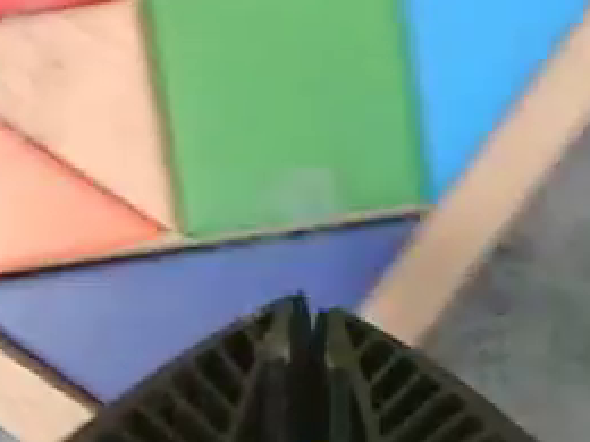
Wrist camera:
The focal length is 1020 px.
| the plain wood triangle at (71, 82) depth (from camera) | 0.143 metres |
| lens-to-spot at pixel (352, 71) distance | 0.143 metres |
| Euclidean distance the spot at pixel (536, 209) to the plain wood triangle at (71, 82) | 0.071 metres |
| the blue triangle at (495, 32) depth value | 0.142 metres |
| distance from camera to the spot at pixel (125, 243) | 0.147 metres |
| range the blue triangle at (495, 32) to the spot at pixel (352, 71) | 0.021 metres |
